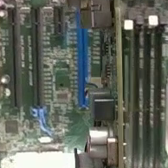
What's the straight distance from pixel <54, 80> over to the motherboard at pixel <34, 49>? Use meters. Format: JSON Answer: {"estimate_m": 0.033}
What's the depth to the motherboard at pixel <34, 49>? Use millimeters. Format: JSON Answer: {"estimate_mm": 306}
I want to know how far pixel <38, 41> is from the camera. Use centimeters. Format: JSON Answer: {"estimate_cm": 30.5}
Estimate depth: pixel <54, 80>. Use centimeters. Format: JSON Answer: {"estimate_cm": 31.1}
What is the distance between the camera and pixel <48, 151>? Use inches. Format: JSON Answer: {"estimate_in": 12.4}
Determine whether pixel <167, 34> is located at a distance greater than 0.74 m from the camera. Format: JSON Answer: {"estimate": false}
